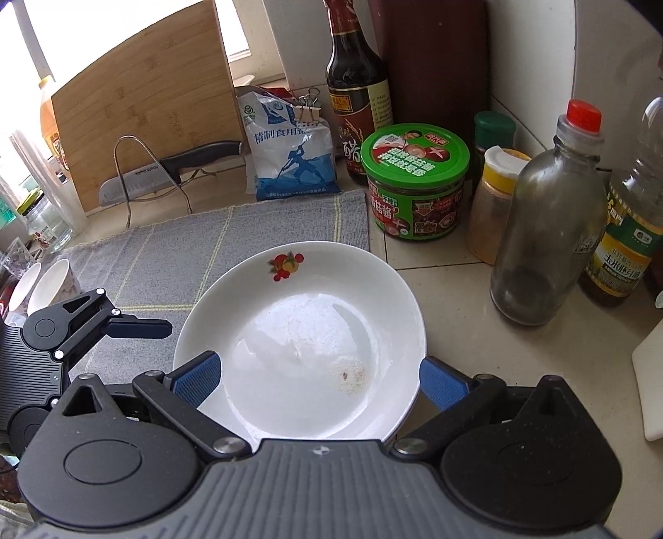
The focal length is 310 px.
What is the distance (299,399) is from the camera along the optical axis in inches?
8.54

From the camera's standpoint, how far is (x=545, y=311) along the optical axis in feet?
0.619

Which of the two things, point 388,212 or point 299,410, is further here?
point 388,212

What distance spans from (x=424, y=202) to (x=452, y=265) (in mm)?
64

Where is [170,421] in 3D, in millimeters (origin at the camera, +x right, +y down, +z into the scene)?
(-35, 32, 61)

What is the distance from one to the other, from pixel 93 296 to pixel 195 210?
262 millimetres

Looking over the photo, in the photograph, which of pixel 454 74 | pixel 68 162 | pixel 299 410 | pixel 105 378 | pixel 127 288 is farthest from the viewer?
pixel 68 162

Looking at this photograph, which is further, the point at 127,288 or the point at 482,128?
the point at 127,288

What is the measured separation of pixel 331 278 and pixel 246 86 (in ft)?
0.969

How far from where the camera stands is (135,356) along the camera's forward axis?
0.941ft

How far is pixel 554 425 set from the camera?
0.051 meters

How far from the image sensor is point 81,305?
0.192m

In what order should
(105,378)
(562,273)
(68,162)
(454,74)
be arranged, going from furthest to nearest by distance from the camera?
(68,162) → (105,378) → (454,74) → (562,273)

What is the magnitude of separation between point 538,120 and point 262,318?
29.8cm

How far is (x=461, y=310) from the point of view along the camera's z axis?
241 mm

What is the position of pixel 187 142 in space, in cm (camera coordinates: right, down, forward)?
(-19.3, -20.6, 38.6)

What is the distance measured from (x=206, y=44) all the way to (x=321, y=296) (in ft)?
1.224

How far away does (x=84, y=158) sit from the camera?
39.6cm

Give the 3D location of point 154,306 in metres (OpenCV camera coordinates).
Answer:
(-0.194, 0.026, 0.326)

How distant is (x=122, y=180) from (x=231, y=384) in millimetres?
396

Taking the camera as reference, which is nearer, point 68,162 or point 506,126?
point 506,126

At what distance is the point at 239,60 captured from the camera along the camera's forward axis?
0.424 m

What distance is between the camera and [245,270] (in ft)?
0.853
